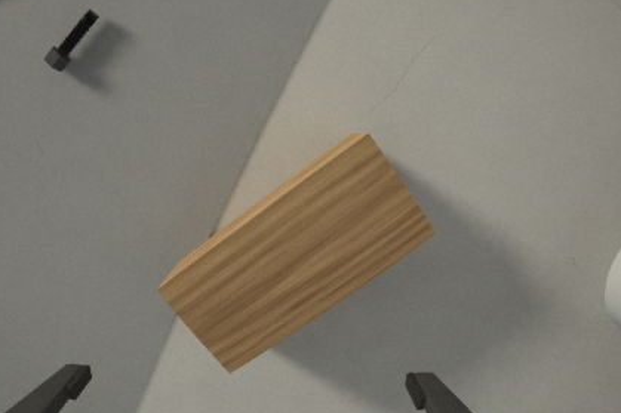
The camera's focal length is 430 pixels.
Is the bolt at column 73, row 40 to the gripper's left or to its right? left
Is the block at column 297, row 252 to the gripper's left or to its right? right
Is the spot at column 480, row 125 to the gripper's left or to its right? right
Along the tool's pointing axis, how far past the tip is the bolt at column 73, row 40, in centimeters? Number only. 4.2
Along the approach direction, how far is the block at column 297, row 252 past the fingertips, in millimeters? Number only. 14
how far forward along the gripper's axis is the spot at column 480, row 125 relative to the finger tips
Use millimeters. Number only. 46
